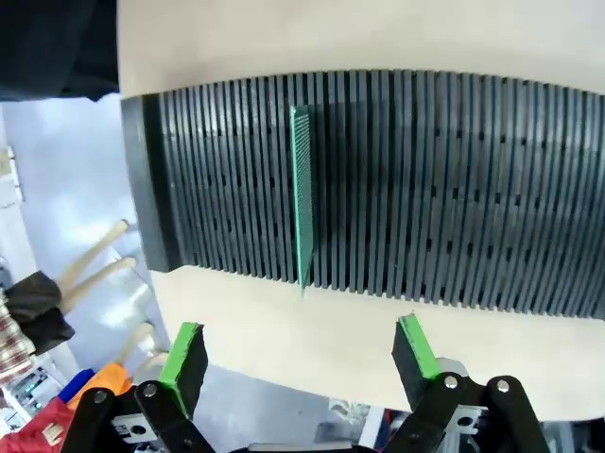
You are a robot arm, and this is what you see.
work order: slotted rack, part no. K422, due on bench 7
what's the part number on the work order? the part number is K422.
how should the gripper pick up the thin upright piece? pinch it gently across its two flat faces and pull it straight out of its slot so it doesn't bend or catch.
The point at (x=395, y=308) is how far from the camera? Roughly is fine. I'd estimate 28 centimeters.
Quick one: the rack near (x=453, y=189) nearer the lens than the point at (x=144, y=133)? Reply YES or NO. YES
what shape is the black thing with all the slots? long and rectangular
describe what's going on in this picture a gripper with two green-tipped fingers is over a pale table holding a long black slotted rack, with one thin green panel standing in a slot. off to the side there's a shiny grey floor, and people's arms and some colourful clutter can be seen at the edge.
